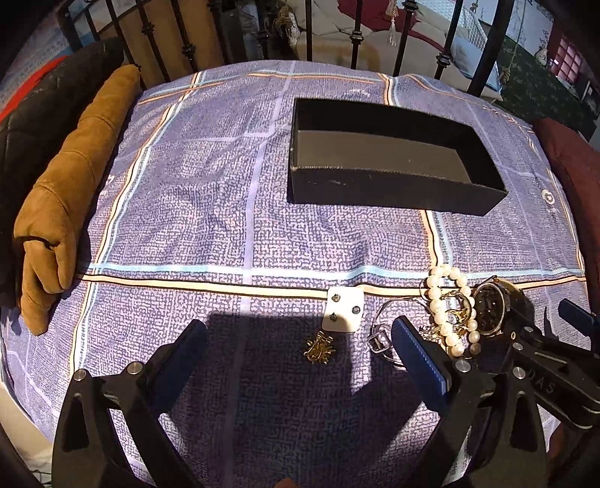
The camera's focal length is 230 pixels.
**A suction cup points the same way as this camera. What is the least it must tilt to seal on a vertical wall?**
~62°

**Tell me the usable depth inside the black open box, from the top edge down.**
~40 millimetres

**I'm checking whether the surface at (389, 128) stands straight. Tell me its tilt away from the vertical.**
~4°

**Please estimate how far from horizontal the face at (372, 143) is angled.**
~6°

